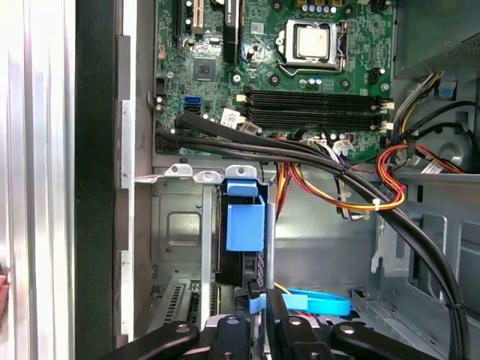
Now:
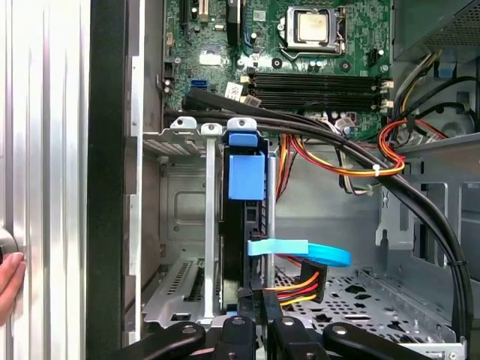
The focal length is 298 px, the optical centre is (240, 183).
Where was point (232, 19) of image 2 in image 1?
[230, 40]
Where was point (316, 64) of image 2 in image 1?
[315, 81]
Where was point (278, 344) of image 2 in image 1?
on the gripper
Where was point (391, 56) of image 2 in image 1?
[392, 73]
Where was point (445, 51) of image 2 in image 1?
[447, 72]
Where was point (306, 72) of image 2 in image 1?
[305, 90]
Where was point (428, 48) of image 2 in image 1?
[431, 68]
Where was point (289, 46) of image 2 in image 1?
[288, 61]
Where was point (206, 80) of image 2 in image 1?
[200, 97]
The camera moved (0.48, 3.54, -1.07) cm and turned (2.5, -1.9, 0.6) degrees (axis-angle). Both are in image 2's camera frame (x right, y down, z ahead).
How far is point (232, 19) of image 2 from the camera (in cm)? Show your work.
Same point in image 1: (230, 40)
Lens distortion: small
Corrected for the turn = (230, 40) rotated by (-2.5, 1.9, -0.6) degrees = (239, 56)
Shift in y = 56 - 19 = 37 px
Pixels from centre = 56 - 183 = -127 px
Depth = (focal length * move down - pixels from centre * move ahead) / shift = (298 * 3.54 - (-127) * (-1.07)) / 37 = (1054.92 - 135.89) / 37 = 919.03 / 37 = 24.8 cm
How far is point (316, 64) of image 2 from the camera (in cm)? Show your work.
Same point in image 1: (315, 81)
Lens distortion: small
Corrected for the turn = (315, 81) rotated by (-2.5, 1.9, -0.6) degrees = (323, 94)
Shift in y = 94 - 64 = 30 px
Pixels from centre = 94 - 183 = -89 px
Depth = (focal length * move down - pixels from centre * move ahead) / shift = (298 * 3.54 - (-89) * (-1.07)) / 30 = (1054.92 - 95.23) / 30 = 959.69 / 30 = 32.0 cm
